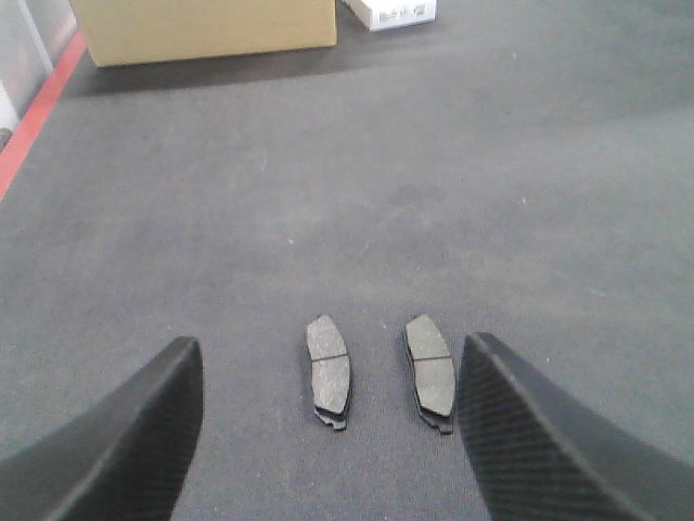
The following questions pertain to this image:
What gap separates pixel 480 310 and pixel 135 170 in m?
0.50

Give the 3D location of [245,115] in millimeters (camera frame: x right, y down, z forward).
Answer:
(-144, -188, 836)

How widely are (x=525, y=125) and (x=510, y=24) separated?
38.8 centimetres

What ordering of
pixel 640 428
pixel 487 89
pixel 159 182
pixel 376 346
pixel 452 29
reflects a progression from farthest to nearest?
pixel 452 29
pixel 487 89
pixel 159 182
pixel 376 346
pixel 640 428

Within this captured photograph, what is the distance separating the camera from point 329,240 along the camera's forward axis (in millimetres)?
600

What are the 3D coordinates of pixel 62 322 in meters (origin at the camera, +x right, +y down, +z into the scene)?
(-0.272, 0.086, 0.533)

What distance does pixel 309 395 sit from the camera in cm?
45.4

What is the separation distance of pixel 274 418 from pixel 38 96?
792 millimetres

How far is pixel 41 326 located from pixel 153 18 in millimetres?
637

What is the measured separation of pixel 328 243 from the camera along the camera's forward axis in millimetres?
597

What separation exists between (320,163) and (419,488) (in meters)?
0.44

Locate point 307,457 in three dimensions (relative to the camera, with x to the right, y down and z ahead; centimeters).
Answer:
(-2.3, 17.0, 41.4)

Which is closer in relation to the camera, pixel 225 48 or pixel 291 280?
pixel 291 280

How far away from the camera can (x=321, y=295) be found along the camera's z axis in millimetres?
538

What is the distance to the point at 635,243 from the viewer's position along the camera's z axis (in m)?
0.56

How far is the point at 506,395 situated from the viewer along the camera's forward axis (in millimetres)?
97

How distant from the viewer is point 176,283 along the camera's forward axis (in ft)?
1.85

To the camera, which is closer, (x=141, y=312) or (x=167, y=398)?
(x=167, y=398)

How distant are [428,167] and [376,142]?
95 millimetres

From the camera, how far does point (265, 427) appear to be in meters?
0.43

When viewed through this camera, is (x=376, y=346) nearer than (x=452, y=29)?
Yes

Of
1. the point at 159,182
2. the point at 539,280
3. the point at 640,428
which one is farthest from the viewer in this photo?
the point at 159,182

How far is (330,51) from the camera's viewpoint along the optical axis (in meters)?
1.00
